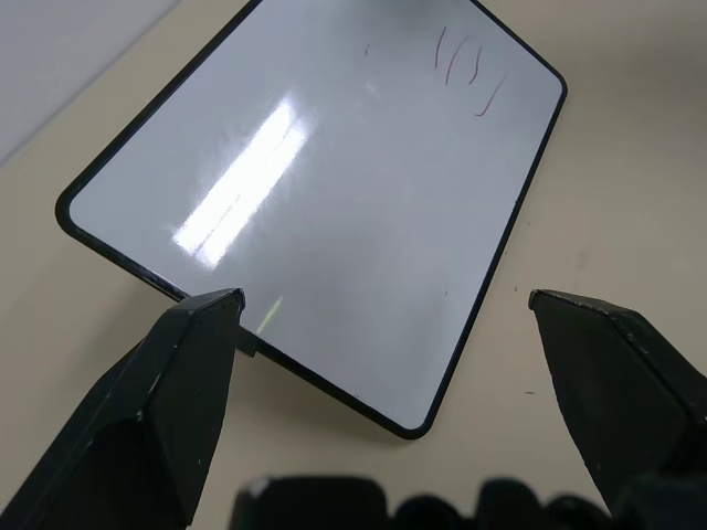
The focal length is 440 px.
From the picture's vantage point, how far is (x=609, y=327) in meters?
0.074

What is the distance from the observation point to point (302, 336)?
0.214 m

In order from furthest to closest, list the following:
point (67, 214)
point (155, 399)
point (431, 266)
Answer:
point (431, 266) > point (67, 214) > point (155, 399)

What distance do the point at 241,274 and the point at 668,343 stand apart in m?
0.175

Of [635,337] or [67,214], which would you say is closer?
[635,337]

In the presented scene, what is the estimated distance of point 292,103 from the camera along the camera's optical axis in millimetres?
238

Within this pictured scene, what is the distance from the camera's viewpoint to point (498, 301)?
0.242 metres

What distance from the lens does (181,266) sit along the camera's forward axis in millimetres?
200

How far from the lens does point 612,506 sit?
0.072 metres

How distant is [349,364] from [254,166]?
112mm

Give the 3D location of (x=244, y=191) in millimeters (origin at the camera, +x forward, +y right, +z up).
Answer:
(218, -54, 38)

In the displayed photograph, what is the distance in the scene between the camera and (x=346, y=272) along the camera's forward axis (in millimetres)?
230

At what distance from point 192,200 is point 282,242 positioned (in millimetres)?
47

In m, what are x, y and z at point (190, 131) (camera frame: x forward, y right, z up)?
(0.213, -0.080, 0.066)

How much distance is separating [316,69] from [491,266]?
15.3 cm

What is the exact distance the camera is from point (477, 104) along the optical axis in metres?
0.283

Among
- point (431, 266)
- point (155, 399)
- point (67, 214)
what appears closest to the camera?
point (155, 399)

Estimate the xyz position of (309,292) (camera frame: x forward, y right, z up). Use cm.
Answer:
(22.1, -2.2, -1.3)

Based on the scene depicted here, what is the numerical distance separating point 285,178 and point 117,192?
3.11 inches

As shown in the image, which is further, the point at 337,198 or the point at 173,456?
the point at 337,198

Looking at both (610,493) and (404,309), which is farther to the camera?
(404,309)

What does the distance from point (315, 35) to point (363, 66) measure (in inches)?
1.29

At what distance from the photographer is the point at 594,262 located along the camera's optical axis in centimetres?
23.5
